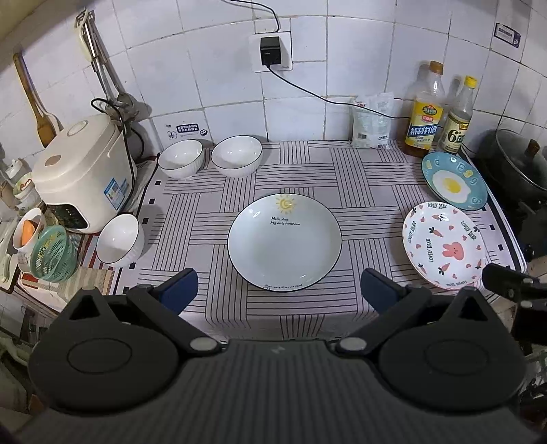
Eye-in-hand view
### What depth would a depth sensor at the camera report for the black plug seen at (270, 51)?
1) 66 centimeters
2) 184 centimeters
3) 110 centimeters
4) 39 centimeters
4) 39 centimeters

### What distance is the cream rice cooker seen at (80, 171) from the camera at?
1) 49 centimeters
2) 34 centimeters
2) 34 centimeters

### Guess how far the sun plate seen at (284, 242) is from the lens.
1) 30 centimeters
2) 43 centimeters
2) 43 centimeters

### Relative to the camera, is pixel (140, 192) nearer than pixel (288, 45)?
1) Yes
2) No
2) No

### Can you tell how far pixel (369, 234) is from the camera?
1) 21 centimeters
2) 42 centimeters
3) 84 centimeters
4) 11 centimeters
2) 42 centimeters

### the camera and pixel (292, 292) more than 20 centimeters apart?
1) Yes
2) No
1) Yes

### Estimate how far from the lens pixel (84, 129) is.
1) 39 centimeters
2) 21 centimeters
1) 39 centimeters

